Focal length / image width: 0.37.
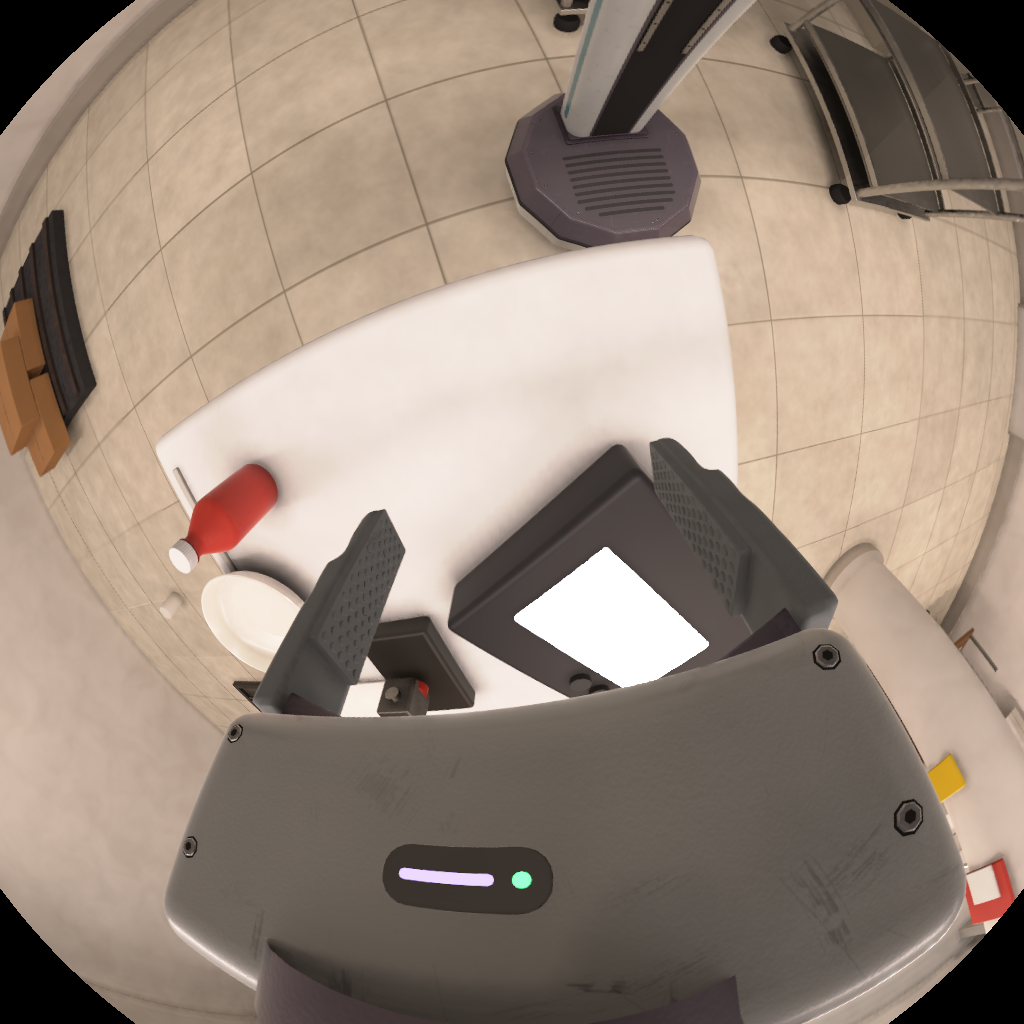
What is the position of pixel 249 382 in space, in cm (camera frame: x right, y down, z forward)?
(-33.3, -16.4, 38.7)

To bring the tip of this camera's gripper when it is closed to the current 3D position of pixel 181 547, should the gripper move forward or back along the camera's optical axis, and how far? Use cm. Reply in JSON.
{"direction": "forward", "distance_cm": 15.1}

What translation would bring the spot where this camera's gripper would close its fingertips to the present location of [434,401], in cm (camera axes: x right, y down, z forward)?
(-8.8, -11.7, 25.8)

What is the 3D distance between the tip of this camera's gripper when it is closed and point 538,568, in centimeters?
26.6

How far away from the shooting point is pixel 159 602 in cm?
183.7

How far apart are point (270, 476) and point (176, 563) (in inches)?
7.03

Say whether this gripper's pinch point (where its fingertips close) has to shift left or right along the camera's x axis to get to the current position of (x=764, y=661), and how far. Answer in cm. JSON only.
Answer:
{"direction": "right", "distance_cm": 3.0}

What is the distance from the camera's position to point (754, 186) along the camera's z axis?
0.796 m

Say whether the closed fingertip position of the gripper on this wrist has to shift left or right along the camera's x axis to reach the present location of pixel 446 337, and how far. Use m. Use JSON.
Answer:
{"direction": "left", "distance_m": 0.071}

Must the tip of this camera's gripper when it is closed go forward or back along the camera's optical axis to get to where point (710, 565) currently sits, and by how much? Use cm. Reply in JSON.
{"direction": "back", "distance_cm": 5.2}

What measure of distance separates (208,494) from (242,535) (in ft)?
0.217

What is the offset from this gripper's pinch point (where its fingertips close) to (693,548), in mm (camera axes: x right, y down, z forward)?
(52, 15, -40)

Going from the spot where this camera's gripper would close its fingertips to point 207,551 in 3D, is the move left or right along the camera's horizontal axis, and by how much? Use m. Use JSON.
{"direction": "left", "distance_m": 0.347}

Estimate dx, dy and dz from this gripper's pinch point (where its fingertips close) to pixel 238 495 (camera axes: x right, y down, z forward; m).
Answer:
(-0.331, -0.015, 0.232)

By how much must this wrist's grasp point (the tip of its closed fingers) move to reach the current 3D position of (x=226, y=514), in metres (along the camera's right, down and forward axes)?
(-0.328, 0.007, 0.206)

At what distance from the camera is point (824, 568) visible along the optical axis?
161.1 cm

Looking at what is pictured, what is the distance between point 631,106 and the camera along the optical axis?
45.4 centimetres

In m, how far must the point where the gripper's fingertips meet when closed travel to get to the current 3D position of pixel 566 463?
0.305

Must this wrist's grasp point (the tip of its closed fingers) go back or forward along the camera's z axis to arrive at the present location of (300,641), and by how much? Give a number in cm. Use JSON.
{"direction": "back", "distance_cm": 5.9}
